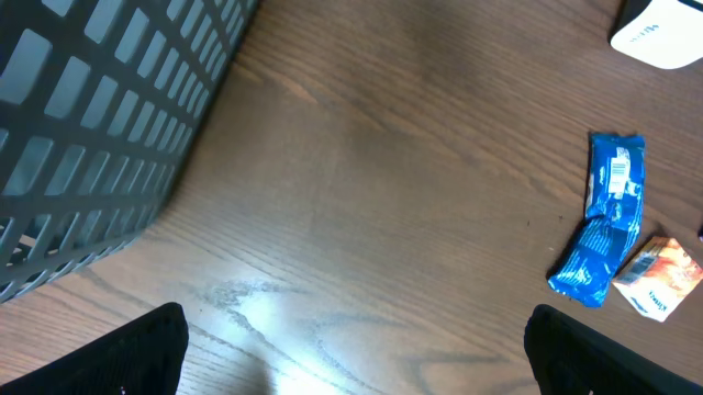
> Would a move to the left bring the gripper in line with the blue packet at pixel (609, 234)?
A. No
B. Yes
A. No
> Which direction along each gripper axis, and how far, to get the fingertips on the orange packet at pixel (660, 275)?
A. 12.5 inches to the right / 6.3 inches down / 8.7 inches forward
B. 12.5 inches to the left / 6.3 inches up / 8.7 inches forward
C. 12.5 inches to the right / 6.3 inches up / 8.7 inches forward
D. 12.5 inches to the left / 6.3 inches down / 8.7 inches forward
A. 12.5 inches to the right / 6.3 inches down / 8.7 inches forward
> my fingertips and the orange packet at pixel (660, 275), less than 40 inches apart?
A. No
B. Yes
B. Yes
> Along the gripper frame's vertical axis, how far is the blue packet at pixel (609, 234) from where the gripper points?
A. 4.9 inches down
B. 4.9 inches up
A. 4.9 inches down
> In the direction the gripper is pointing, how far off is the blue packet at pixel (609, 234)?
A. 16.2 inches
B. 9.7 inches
B. 9.7 inches
